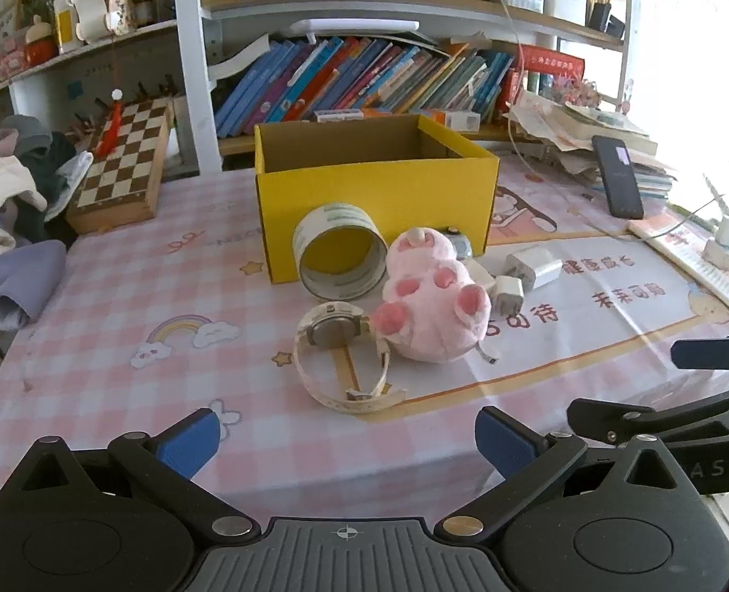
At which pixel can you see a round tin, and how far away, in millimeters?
[340,253], 388 millimeters

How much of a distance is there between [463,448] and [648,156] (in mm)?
715

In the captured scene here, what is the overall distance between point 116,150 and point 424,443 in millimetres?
634

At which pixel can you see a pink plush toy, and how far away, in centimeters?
(432, 306), 27.4 centimeters

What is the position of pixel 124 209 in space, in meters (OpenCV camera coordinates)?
(-0.350, -0.132, 0.490)

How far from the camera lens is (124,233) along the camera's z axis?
0.49 m

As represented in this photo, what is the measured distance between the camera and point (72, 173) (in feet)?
1.62

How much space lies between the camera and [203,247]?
1.483 ft

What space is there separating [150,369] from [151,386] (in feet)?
0.06

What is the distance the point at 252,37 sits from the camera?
0.74 m

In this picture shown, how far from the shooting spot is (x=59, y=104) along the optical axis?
0.66 m

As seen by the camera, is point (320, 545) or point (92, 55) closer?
point (320, 545)

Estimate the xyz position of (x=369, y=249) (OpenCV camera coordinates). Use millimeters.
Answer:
(5, -47, 392)

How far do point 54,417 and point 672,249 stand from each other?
2.629 feet

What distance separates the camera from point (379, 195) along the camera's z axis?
1.178 ft

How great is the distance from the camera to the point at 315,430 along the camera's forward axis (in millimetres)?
259

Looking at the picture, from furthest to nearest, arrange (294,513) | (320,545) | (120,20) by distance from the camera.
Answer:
(120,20), (294,513), (320,545)

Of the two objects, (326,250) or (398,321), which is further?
(326,250)

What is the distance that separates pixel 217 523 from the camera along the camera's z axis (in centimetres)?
5.7

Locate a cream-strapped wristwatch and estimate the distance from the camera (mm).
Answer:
(343, 353), 318 mm
